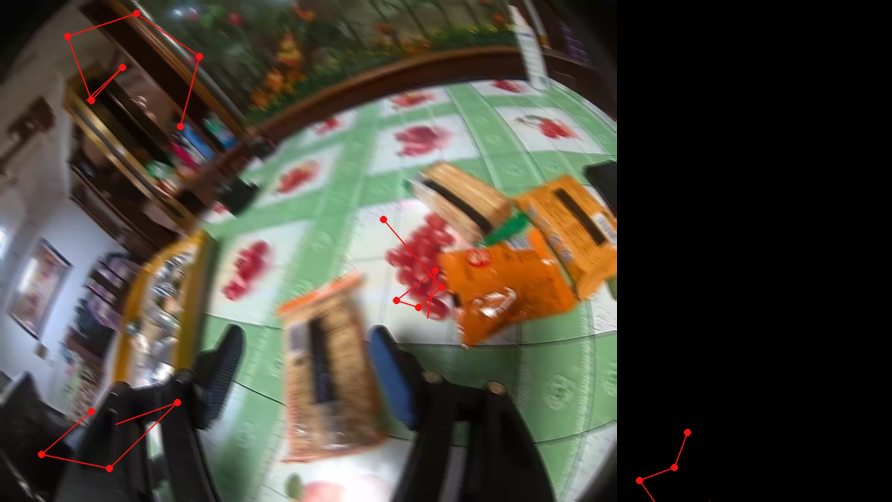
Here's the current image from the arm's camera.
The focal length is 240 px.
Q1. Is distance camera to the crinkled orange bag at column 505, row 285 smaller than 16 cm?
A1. yes

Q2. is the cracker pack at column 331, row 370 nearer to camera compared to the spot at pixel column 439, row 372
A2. no

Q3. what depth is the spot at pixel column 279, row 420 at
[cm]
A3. approximately 14.8 cm

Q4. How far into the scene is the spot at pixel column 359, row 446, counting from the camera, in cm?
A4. approximately 10.2 cm

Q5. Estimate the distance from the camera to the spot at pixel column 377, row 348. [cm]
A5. approximately 9.9 cm

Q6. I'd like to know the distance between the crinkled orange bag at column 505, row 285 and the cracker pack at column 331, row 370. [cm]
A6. approximately 11.6 cm

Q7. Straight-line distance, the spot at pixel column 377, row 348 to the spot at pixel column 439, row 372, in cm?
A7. approximately 5.3 cm

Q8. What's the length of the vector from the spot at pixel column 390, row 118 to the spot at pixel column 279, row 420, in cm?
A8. approximately 45.2 cm

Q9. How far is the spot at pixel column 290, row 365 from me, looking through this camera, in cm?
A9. approximately 16.3 cm

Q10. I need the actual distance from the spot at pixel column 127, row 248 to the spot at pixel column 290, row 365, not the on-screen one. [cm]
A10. approximately 474.8 cm

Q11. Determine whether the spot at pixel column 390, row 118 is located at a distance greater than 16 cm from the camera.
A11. yes

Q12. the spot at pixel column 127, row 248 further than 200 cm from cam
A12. yes

